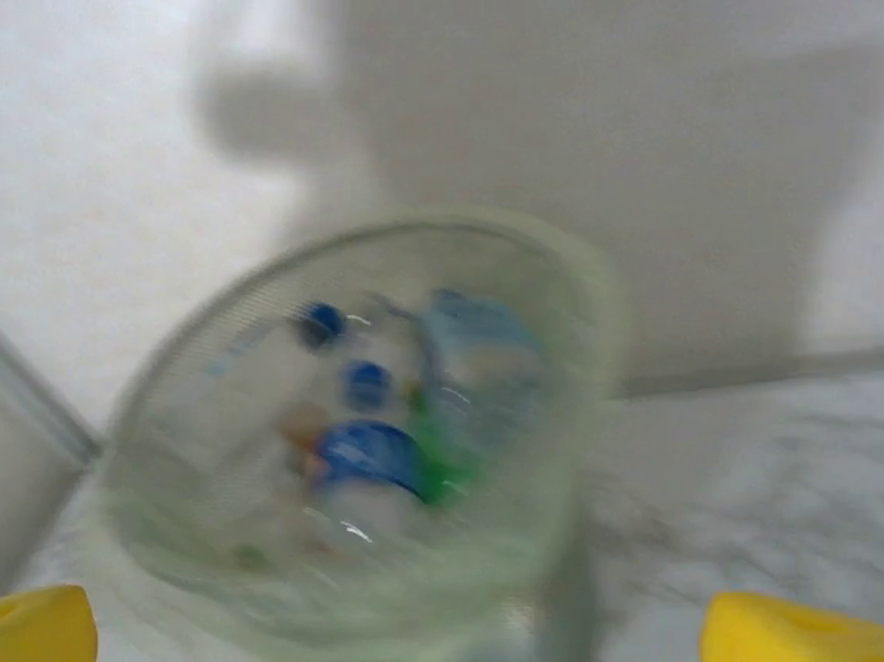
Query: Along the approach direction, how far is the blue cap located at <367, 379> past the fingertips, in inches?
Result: 10.8 in.
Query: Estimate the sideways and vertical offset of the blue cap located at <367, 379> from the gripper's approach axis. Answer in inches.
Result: Left: 0.8 in, down: 3.3 in.
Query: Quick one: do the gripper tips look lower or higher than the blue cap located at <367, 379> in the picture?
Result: Lower.
